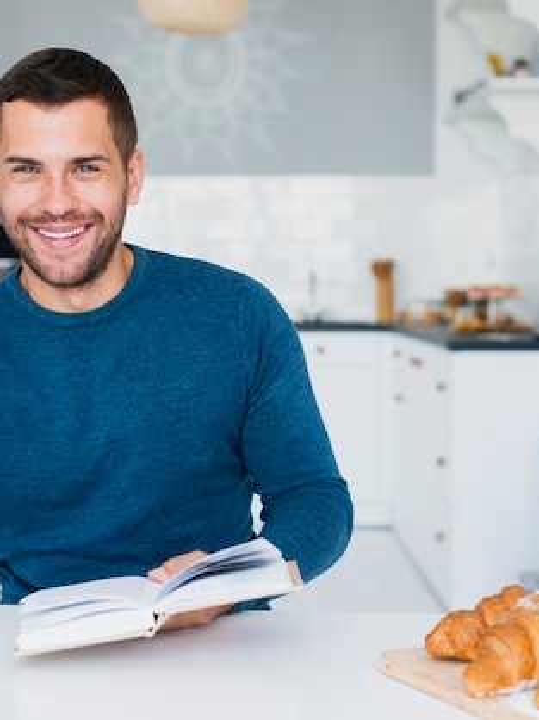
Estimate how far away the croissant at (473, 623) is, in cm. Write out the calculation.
Edge pixels: (513, 584), (448, 660)
True size ≈ 9.5 cm
Apparent size = √((513 - 448)² + (660 - 584)²) = 100 px
Focal length ≈ 1400 px
Depth = focal length · true size / apparent size = 1400 · 9.5 / 100 = 133.0 cm
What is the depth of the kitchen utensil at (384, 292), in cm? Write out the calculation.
Edge pixels: (382, 258), (382, 325)
True size ≈ 32.0 cm
Apparent size = 325 - 258 = 67 px
Depth = focal length · true size / apparent size = 1400 · 32.0 / 67 = 668.7 cm
